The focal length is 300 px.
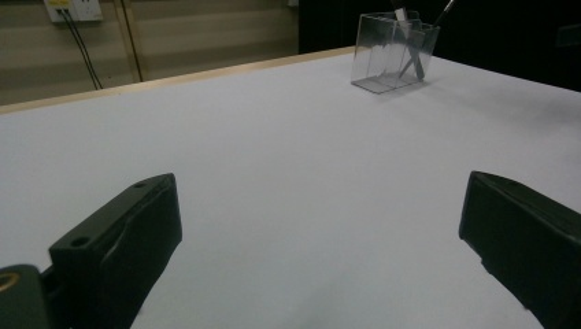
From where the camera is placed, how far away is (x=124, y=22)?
126.9 centimetres

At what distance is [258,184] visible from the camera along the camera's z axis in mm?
260

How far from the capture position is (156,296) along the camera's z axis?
6.76 inches

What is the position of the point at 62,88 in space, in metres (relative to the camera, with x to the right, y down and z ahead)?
(-0.945, -0.316, 1.219)

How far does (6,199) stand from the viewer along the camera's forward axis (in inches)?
9.02

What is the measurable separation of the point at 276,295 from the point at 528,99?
0.504 meters

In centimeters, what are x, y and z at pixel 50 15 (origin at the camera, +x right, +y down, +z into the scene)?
(-89.4, -55.3, 109.6)

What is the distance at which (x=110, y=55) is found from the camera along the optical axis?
50.68 inches

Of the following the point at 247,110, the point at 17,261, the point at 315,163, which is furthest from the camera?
the point at 247,110

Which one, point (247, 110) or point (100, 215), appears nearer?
point (100, 215)

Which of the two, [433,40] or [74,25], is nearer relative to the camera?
[433,40]

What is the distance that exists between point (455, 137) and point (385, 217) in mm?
180

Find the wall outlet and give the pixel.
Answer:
(71, 8)

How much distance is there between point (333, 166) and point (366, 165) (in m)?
0.033

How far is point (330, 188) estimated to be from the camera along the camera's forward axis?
260 millimetres

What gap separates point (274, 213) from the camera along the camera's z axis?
0.232 meters

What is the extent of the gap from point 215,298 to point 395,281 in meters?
0.111

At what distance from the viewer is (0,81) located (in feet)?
3.593
